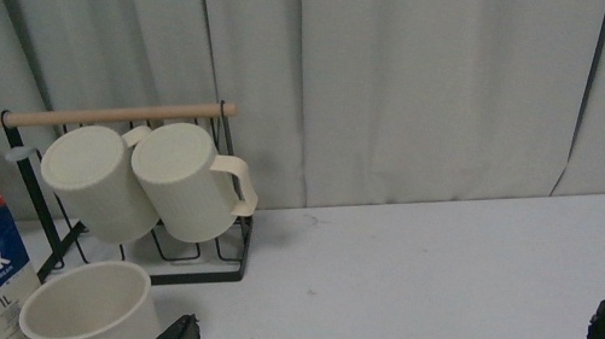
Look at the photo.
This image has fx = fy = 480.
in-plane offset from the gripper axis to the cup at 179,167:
14.8 cm left, then 11.1 cm down
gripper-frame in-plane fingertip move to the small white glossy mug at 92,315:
22.3 cm left, then 22.2 cm down
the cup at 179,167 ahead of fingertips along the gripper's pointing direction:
31.1 cm
